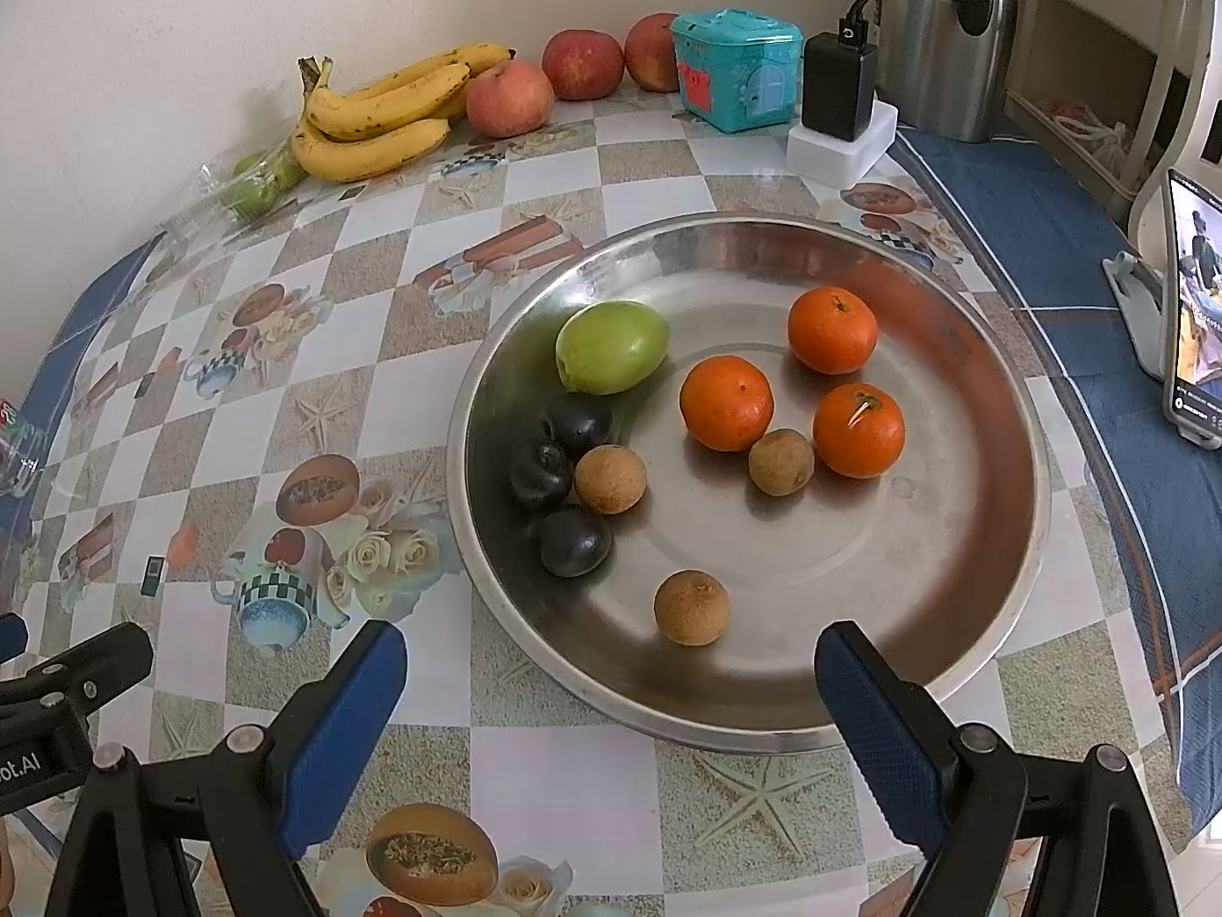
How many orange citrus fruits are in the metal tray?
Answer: There are three orange citrus fruits in the metal tray.
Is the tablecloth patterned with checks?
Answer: Yes, the tablecloth has a checked pattern.
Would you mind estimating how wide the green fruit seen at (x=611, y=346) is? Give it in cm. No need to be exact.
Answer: 5
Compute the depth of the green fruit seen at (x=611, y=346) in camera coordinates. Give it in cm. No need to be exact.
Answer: 21
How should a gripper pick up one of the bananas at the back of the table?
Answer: It should grip the banana gently so that the soft fruit isn't bruised or squashed.
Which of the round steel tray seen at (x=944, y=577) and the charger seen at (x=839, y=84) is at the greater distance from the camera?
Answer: charger
